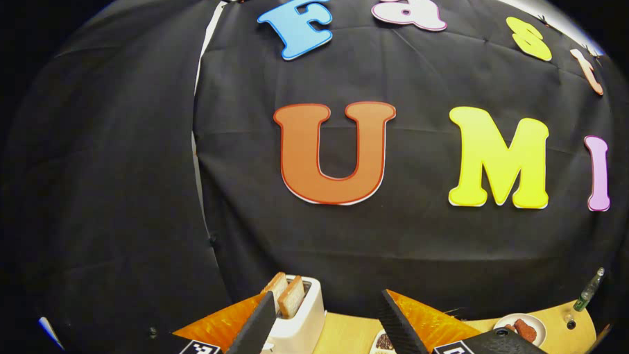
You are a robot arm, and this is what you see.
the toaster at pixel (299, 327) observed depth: 0.293 meters
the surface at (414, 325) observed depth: 0.081 meters
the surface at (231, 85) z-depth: 0.565 meters
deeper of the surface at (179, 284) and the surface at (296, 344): The surface at (179, 284)
